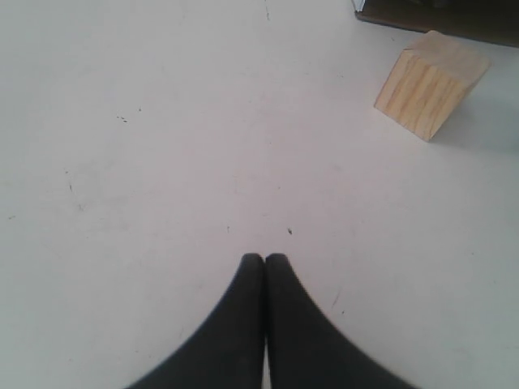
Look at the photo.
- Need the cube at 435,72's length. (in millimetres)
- 102 millimetres.
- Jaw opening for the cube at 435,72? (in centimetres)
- 6.8 centimetres.
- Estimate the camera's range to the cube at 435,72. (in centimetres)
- 36.5 centimetres.
